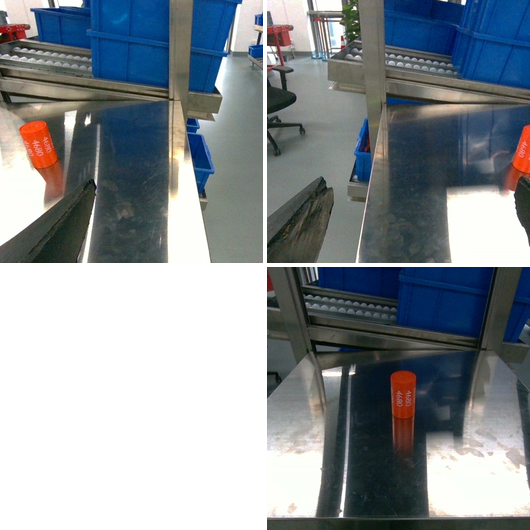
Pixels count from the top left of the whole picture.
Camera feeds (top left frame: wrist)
Measure longest side of the capacitor @ x=38, y=144. I need it in mm. Roughly is fine.
95 mm
